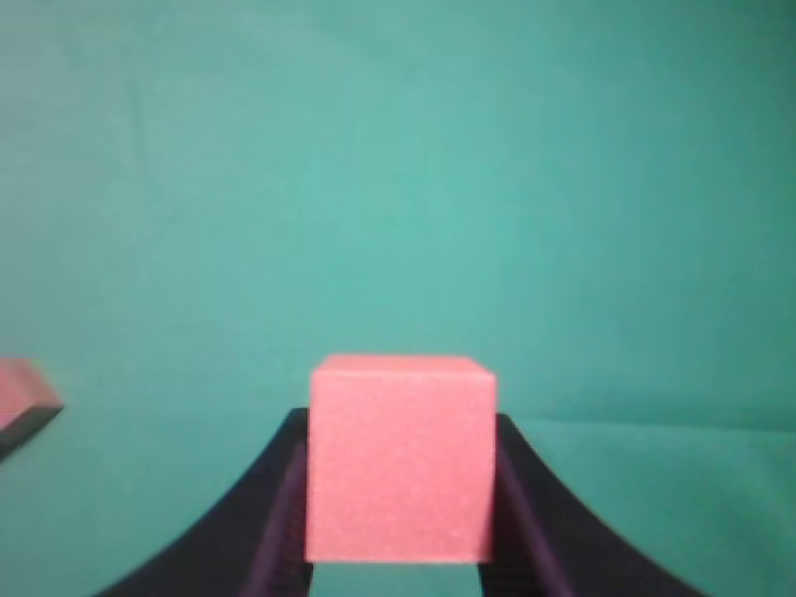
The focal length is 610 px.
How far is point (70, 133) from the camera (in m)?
0.335
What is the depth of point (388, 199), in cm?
32.8
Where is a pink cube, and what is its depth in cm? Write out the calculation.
Pixel: (402, 425)
Opposite edges: (308, 457), (495, 461)
Size in the image = sqrt((495 - 308)^2 + (461 - 457)^2) = 187 px
Actual size ≈ 2.9 cm
Depth = focal length * actual size / size in the image = 610 * 2.9 / 187 = 9.5 cm
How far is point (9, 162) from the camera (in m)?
0.330
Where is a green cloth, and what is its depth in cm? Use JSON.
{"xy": [542, 189], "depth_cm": 33.0}
